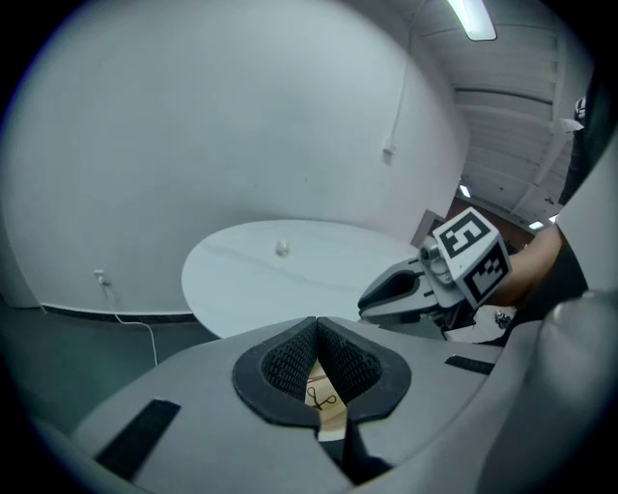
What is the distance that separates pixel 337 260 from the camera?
0.52 metres

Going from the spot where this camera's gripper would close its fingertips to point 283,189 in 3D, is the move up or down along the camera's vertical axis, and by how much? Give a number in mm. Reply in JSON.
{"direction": "up", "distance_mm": 343}

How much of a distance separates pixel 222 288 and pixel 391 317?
319 mm

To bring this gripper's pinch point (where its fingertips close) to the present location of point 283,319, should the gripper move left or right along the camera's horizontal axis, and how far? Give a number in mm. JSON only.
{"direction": "left", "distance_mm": 63}

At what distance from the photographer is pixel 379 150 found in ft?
2.67

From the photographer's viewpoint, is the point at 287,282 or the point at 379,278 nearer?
the point at 379,278

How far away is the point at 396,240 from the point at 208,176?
3.859 feet

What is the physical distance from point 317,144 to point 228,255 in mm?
663

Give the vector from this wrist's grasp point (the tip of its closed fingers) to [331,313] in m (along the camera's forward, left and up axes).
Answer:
(0.190, -0.035, -0.092)

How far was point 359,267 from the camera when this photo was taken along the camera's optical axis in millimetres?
502

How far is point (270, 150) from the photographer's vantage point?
587 millimetres

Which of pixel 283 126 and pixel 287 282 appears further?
pixel 283 126

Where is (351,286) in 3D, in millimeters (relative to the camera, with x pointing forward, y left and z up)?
(399, -113, -113)

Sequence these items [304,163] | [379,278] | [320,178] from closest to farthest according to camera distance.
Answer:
[379,278] < [304,163] < [320,178]

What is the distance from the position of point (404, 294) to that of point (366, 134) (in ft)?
3.10

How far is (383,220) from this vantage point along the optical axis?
1.16m

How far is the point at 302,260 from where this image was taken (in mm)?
464

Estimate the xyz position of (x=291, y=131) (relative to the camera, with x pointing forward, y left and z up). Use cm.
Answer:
(57.5, 9.8, 53.8)

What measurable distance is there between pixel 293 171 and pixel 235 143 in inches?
11.73

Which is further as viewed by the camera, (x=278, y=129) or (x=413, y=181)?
(x=413, y=181)

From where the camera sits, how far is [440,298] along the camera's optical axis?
127mm

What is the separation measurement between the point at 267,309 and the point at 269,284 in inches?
2.89

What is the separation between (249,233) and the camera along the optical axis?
53.3cm

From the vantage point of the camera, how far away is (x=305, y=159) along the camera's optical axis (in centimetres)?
67.2

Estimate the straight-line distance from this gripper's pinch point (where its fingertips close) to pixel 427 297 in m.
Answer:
0.13

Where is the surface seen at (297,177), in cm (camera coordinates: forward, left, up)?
(70.1, 7.2, 35.6)

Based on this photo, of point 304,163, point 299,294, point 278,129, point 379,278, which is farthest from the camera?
point 304,163
